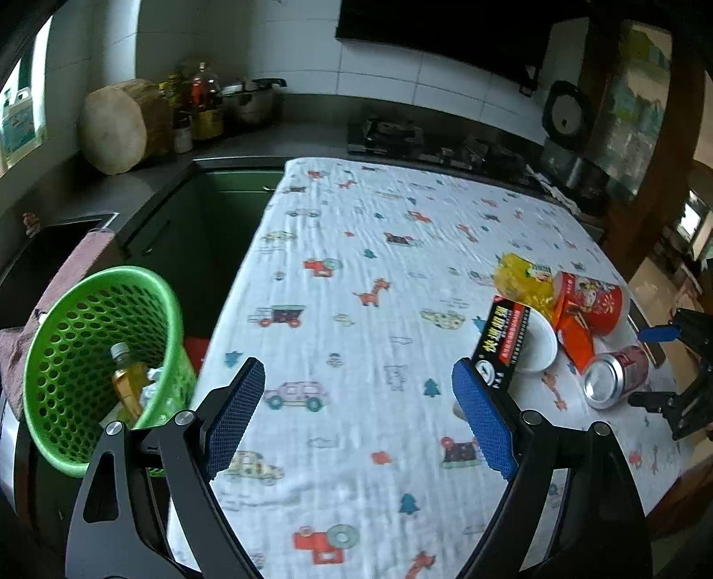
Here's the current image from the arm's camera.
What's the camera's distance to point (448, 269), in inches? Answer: 14.0 inches
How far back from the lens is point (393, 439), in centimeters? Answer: 19.7 centimeters
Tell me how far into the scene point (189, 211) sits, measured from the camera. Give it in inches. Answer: 25.3 inches
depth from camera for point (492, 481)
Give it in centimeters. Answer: 17.0 centimeters
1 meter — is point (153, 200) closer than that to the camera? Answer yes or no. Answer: yes
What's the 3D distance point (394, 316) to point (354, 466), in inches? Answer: 6.3 inches
